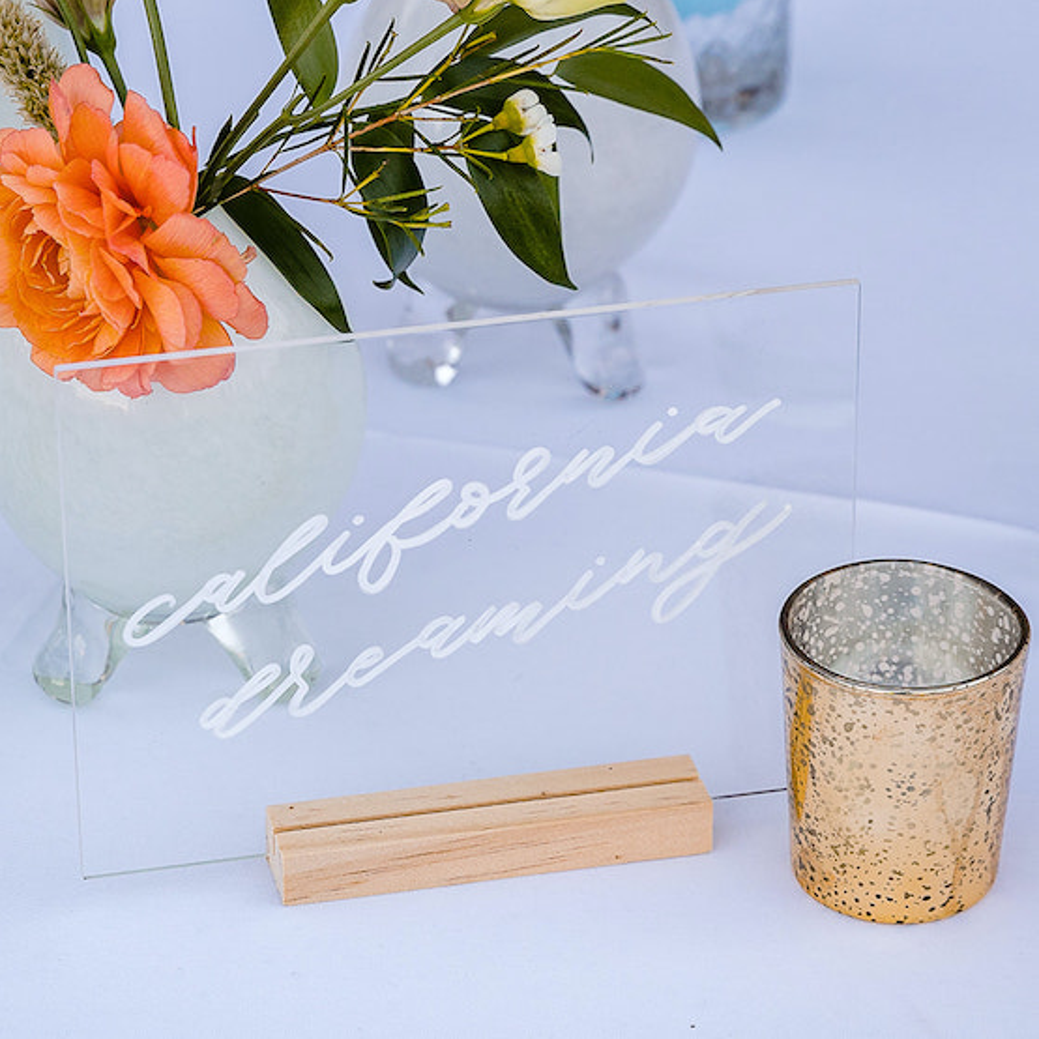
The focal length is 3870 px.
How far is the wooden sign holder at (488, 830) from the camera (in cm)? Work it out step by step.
Opposite edges: (267, 858), (712, 802)
Actual span ≈ 10.8 cm
Apparent span = √((712 - 267)² + (858 - 802)²) = 449 px
Depth = focal length · actual span / apparent span = 3870 · 10.8 / 449 = 93.1 cm
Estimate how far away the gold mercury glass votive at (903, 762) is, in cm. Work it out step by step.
Opposite edges: (903, 559), (903, 922)
Actual span ≈ 8.5 cm
Apparent span = 922 - 559 = 363 px
Depth = focal length · actual span / apparent span = 3870 · 8.5 / 363 = 90.6 cm
